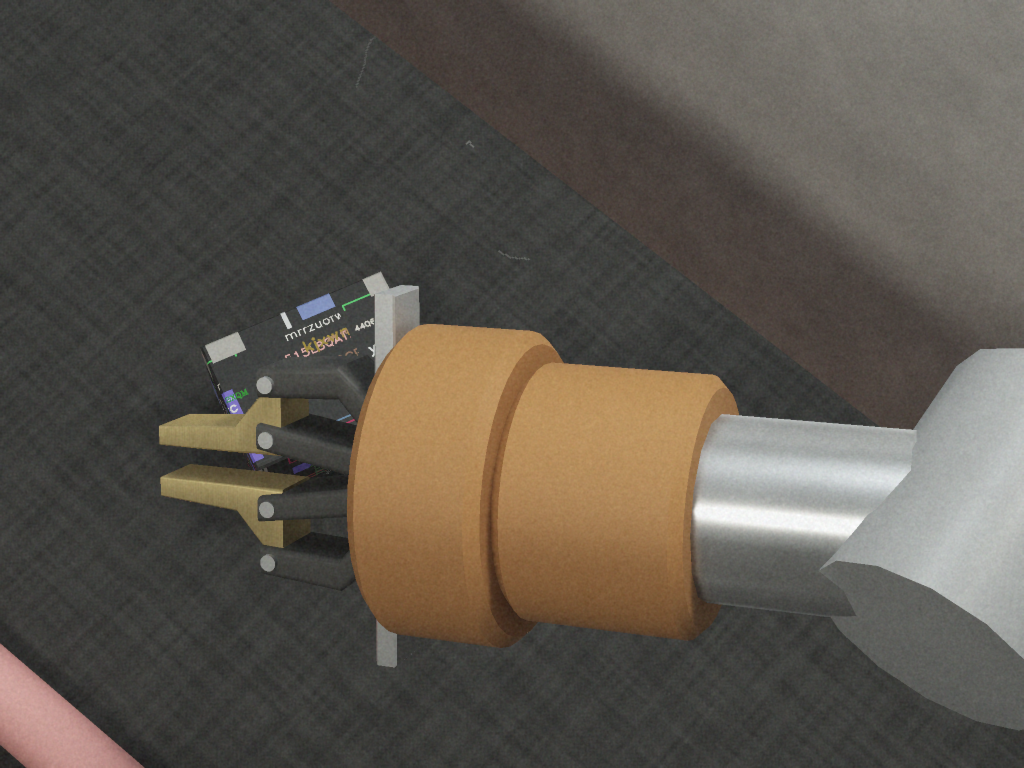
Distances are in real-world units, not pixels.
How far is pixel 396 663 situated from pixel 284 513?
0.050 metres

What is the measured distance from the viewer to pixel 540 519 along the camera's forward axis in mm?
450

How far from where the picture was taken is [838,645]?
0.658m

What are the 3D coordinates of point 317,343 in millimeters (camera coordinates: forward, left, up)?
(663, 69, 14)

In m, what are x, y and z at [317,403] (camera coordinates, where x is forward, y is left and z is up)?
(0.653, 0.068, -0.007)

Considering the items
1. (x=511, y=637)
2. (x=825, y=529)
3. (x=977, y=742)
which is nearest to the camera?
(x=825, y=529)

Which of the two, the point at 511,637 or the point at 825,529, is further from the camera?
the point at 511,637

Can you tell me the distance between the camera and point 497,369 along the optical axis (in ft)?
1.515

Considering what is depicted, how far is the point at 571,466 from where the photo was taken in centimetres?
44.9

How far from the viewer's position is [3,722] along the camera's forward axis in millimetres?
621

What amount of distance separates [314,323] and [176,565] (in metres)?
0.100

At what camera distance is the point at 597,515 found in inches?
17.53

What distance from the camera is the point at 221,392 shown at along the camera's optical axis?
2.149 feet

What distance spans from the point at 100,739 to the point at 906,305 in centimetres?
65.9

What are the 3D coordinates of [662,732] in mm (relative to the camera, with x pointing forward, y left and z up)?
(645, -52, -121)

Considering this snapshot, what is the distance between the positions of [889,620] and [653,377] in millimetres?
83

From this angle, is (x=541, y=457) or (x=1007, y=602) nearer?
(x=1007, y=602)

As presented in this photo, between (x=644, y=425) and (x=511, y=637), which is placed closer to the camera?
(x=644, y=425)

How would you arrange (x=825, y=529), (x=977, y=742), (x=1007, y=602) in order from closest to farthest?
(x=1007, y=602)
(x=825, y=529)
(x=977, y=742)

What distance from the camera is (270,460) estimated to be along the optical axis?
643mm

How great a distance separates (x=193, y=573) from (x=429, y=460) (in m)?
0.241

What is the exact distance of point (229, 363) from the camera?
65.9 cm
